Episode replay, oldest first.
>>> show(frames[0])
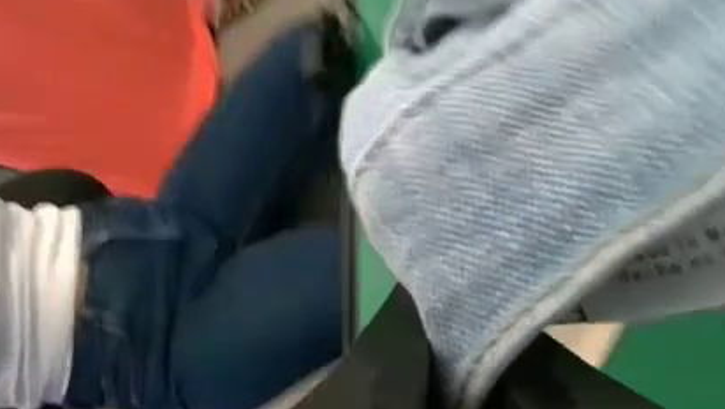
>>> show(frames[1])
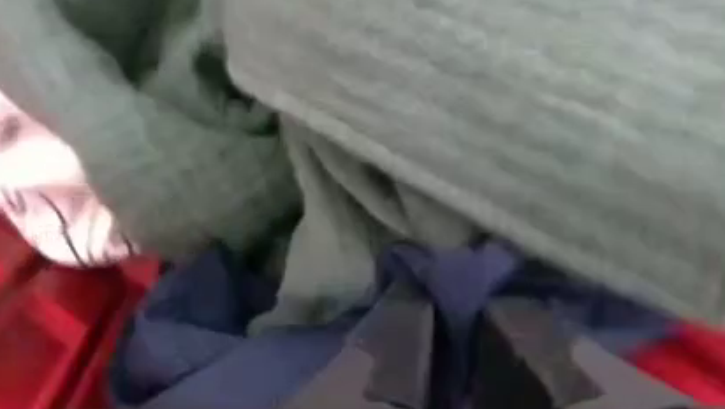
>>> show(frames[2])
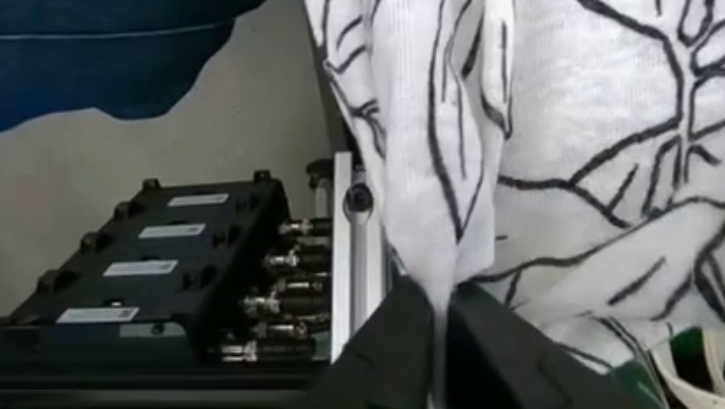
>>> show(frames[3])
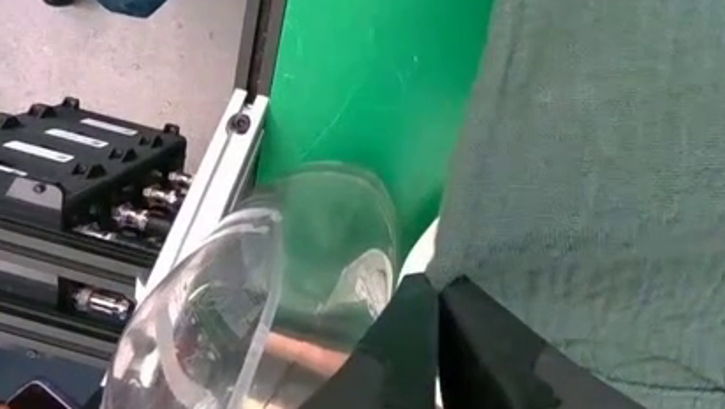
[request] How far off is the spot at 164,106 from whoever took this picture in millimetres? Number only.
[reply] 1243
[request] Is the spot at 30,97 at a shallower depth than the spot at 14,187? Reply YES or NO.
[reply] NO
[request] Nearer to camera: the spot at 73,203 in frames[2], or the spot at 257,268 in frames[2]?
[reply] spot at 257,268 in frames[2]
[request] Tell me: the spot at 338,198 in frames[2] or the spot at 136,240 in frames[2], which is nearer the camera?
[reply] spot at 338,198 in frames[2]
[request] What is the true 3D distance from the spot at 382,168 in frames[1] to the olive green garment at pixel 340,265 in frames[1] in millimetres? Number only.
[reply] 24
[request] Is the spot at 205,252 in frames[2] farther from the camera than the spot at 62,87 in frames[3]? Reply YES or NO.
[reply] NO
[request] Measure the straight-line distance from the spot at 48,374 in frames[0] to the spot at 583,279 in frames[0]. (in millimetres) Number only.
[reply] 819
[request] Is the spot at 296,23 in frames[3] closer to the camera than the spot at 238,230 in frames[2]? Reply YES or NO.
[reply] YES
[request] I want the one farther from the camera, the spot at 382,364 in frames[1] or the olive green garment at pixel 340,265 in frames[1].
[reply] olive green garment at pixel 340,265 in frames[1]
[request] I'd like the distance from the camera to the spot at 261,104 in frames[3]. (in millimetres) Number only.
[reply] 292
